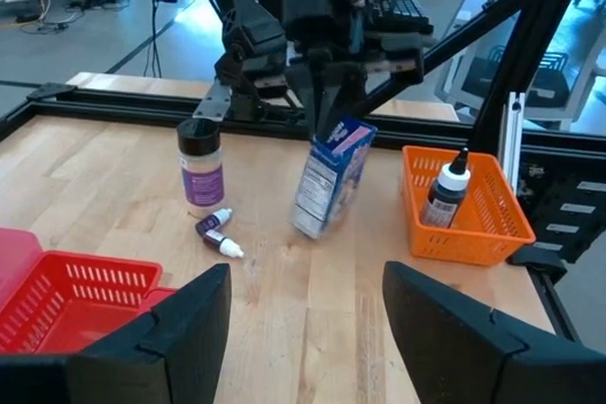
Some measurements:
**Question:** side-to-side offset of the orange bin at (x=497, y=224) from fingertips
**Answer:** Right by 24.5 cm

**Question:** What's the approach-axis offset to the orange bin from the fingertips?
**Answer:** About 29.0 cm

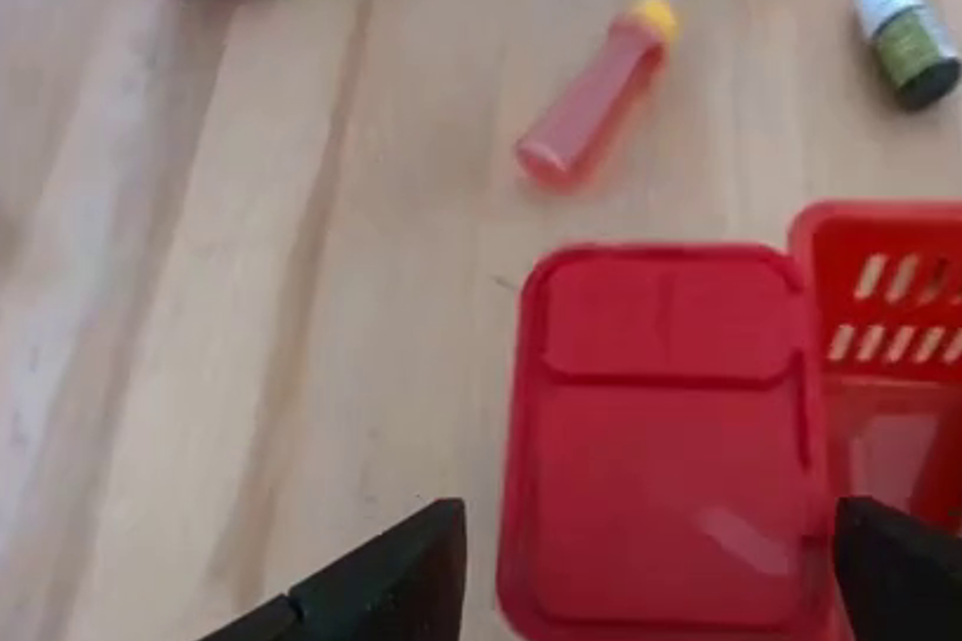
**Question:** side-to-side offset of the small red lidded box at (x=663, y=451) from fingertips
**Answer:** Right by 0.3 cm

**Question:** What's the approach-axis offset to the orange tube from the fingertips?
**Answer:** About 14.3 cm

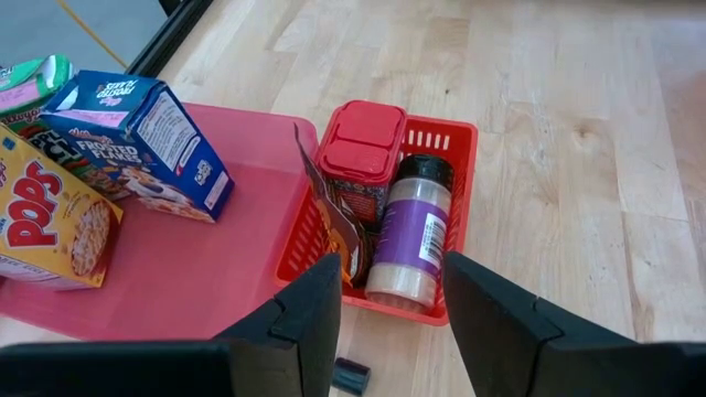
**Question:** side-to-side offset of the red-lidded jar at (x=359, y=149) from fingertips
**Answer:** Left by 0.8 cm

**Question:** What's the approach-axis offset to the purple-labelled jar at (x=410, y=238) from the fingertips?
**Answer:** About 11.9 cm

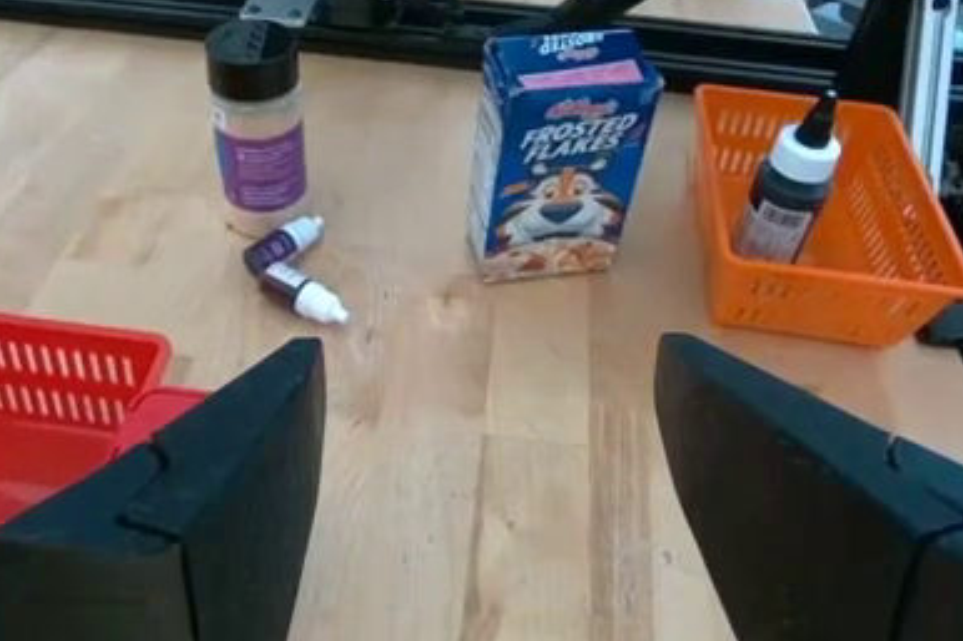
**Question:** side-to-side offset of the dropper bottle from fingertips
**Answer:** Right by 16.3 cm

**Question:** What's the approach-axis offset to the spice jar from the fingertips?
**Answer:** About 29.3 cm

